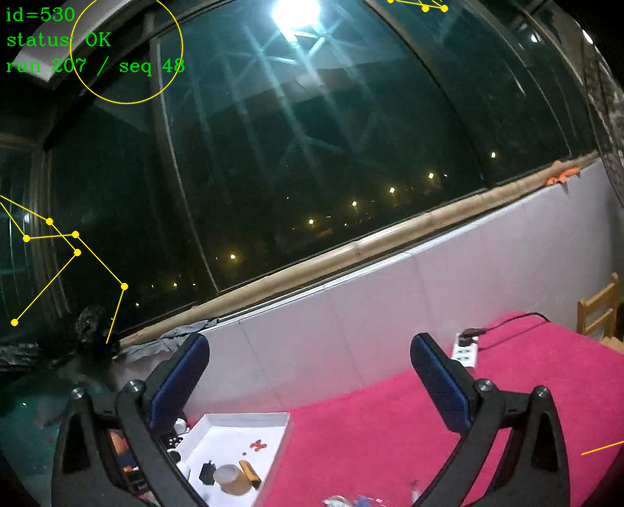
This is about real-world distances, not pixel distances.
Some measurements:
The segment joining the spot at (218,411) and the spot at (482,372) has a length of 61.3 cm.
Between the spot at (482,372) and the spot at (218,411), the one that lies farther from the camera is the spot at (218,411).
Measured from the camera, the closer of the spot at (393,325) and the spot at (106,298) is the spot at (393,325).
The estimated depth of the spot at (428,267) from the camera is 45.6 cm.
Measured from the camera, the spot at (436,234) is 49.5 cm away.
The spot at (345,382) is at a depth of 47.8 cm.
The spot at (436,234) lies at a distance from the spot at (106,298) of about 98.5 cm.
